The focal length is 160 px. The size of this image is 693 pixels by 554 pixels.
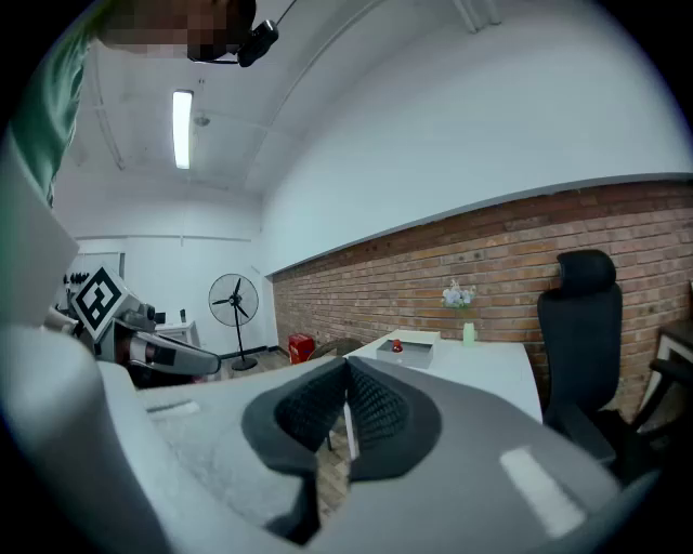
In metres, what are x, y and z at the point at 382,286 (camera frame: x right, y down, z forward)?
(0.250, 0.080, 1.153)

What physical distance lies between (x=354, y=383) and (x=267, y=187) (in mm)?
3684

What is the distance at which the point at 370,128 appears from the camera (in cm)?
99.2

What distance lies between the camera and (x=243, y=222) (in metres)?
2.809

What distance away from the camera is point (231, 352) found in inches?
91.95

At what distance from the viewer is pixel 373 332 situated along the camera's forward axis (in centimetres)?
121.3

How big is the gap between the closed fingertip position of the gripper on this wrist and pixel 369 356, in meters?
0.772

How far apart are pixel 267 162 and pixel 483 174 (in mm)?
2942

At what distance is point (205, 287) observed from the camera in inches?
88.56

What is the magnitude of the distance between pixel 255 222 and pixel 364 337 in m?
3.065

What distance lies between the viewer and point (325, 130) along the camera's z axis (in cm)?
143.4

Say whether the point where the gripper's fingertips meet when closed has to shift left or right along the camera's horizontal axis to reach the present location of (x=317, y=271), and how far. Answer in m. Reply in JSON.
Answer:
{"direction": "left", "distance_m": 0.323}

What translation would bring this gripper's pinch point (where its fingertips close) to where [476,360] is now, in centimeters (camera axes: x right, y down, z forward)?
(54.5, 30.6, 42.2)

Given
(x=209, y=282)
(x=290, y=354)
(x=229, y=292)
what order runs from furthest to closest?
(x=209, y=282) > (x=229, y=292) > (x=290, y=354)

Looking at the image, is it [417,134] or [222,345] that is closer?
[417,134]

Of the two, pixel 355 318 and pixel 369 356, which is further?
pixel 355 318

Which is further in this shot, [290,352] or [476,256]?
[290,352]

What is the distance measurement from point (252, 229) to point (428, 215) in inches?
126.45

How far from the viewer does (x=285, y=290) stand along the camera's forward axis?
244.7 centimetres

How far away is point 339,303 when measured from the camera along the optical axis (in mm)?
1502

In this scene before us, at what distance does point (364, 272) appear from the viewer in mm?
1284

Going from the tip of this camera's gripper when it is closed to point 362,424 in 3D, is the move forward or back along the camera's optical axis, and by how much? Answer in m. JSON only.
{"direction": "back", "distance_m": 0.027}

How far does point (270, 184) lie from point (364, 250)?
8.935 ft

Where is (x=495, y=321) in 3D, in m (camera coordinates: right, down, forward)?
(0.738, 0.235, 0.636)

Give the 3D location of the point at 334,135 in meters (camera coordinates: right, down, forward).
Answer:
(-0.137, -1.380, 1.322)

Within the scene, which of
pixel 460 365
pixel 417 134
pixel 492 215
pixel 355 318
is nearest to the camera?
pixel 460 365

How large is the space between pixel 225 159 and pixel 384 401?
11.053 feet
